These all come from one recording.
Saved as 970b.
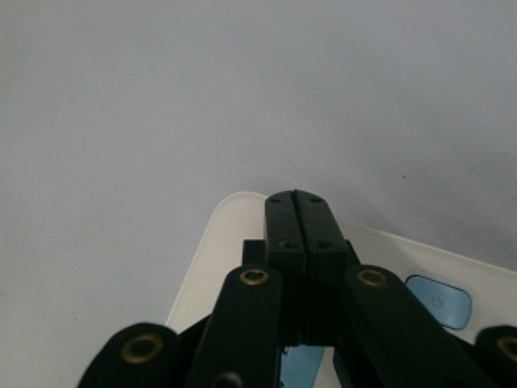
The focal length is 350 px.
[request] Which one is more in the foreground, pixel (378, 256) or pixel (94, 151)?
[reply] Pixel (378, 256).
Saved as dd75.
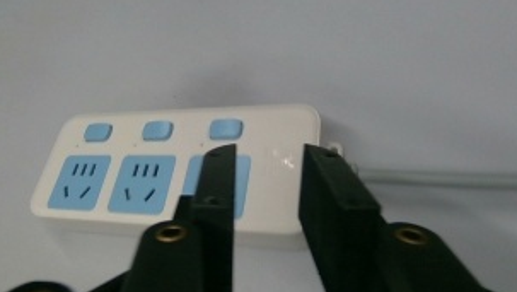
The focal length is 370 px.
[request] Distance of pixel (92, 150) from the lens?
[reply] ~215 millimeters.
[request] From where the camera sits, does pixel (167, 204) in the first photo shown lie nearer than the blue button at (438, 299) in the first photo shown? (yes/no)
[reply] No.
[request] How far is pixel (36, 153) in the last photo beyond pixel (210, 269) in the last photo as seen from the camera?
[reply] ~194 millimeters.
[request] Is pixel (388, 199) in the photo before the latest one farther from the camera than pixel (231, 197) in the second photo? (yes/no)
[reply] Yes.
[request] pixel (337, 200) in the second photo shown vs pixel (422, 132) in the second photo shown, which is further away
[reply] Pixel (422, 132) in the second photo shown.
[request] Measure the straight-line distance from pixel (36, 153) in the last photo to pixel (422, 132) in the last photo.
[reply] ~264 millimeters.
